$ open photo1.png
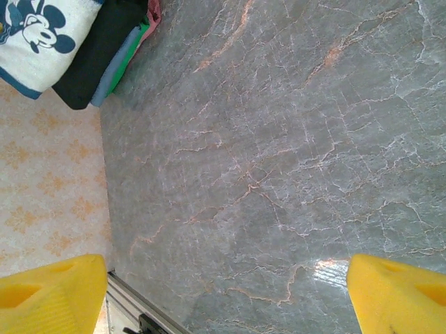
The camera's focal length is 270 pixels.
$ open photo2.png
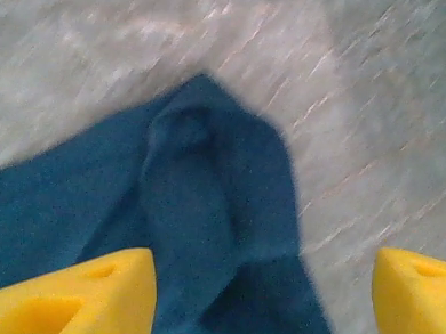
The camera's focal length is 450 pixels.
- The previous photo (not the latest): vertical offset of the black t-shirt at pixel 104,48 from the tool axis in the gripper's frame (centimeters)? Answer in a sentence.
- Relative to where the jaws point in the wrist view, the black t-shirt at pixel 104,48 is 5.3 centimetres up.
